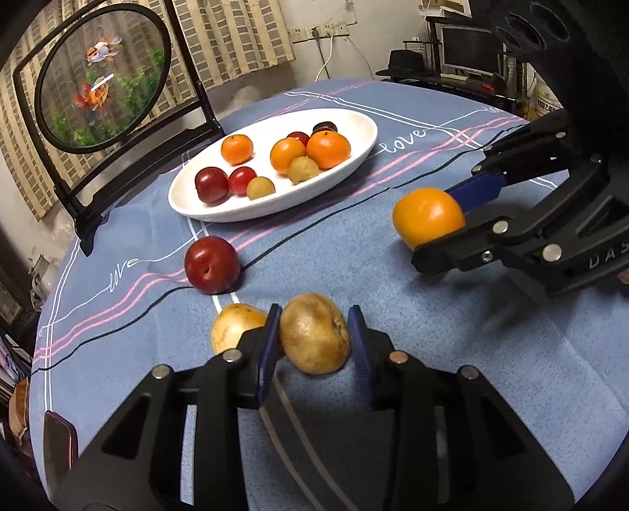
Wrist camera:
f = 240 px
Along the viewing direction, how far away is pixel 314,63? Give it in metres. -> 0.945 metres
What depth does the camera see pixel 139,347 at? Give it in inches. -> 5.7 inches
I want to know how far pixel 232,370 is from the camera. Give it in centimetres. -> 6.8 centimetres
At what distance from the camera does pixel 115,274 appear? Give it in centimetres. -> 21.2 centimetres
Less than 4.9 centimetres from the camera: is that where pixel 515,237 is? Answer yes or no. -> no
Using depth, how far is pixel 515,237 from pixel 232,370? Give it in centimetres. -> 10.8 centimetres
